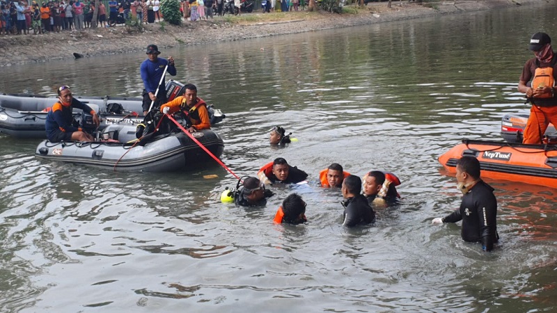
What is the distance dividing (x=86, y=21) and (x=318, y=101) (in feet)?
83.1

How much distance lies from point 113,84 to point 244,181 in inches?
603

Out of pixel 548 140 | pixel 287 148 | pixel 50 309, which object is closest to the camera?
pixel 50 309

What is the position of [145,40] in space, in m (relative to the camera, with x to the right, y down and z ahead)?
(-7.48, -6.54, 38.44)

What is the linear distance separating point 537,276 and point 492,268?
42 cm

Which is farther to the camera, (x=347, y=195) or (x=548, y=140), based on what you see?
(x=548, y=140)

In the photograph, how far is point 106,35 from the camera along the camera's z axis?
37.9 m

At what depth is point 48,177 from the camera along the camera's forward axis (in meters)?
12.2

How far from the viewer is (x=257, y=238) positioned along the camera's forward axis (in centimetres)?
829

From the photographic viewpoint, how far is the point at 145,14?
133 feet

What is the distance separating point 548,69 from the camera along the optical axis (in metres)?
9.09

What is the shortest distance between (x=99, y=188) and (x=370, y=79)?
35.6 feet

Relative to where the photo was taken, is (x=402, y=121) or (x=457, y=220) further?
(x=402, y=121)

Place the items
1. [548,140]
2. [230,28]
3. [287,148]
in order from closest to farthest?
[548,140], [287,148], [230,28]

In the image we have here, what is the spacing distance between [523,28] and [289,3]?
798 inches

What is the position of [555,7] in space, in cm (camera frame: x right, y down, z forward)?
(1896, -1018, 4669)

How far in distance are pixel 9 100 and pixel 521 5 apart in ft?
150

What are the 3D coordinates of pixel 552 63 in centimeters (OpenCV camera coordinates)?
(367, -124, 912)

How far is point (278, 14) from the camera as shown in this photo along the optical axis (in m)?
46.2

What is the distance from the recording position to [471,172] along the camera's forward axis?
6840 millimetres

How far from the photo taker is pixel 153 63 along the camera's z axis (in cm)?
1400

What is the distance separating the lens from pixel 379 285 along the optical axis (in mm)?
6695

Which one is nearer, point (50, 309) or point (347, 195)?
point (50, 309)
